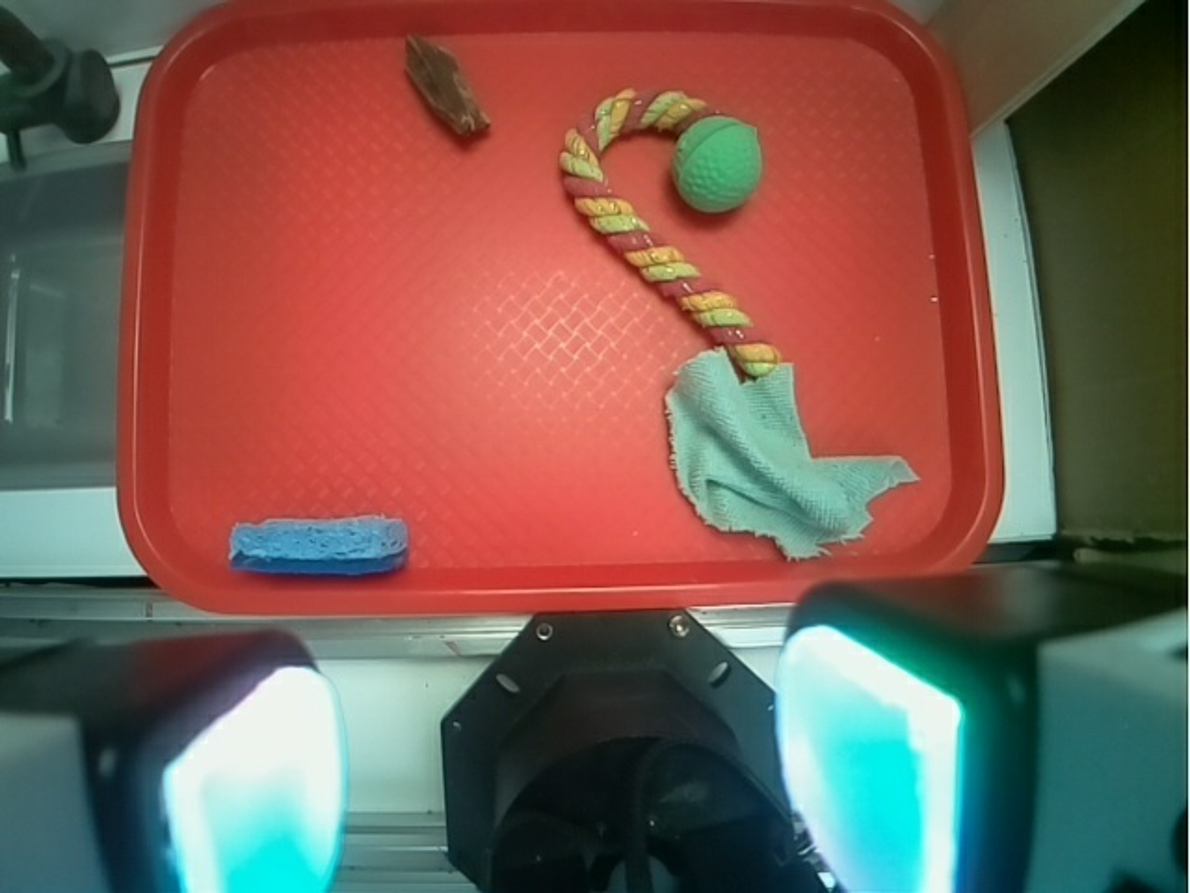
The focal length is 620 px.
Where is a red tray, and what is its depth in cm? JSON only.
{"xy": [168, 374], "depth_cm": 28.8}
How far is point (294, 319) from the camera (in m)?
0.291
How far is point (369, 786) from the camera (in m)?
0.280
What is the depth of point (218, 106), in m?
0.298
